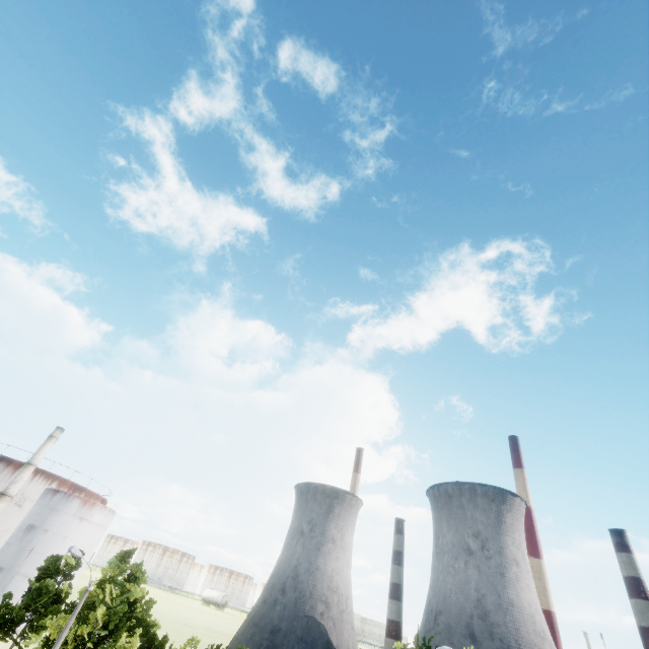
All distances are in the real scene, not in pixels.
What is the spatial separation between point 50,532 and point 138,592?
4468cm

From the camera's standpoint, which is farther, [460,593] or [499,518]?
[499,518]

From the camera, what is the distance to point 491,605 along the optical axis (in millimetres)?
65312

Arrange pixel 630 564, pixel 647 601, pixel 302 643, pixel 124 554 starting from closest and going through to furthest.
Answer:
pixel 124 554, pixel 647 601, pixel 630 564, pixel 302 643

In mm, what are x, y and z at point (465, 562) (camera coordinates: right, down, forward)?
(31524, 52992, 72312)

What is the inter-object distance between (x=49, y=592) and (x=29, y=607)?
157 centimetres

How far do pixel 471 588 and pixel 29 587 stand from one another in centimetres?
7647

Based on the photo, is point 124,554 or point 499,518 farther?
point 499,518

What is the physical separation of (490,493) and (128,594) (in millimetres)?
81286

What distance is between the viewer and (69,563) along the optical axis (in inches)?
1241

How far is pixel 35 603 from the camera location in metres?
29.1

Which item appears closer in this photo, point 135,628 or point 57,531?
point 135,628

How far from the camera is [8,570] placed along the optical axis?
49.5m

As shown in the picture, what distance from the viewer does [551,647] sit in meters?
62.8

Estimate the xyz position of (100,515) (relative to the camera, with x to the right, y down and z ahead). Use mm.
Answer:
(-40396, 34534, 58625)

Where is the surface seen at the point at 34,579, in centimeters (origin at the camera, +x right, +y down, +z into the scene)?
(-2686, 2366, 3011)

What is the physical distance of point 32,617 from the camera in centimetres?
2953

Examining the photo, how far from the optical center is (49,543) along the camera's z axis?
52562 mm

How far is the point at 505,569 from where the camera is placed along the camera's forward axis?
7000 centimetres

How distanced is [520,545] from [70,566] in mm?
87217

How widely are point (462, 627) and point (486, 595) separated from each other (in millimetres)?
7631

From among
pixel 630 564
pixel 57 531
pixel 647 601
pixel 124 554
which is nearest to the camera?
pixel 124 554

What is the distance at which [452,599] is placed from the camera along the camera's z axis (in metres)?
68.7
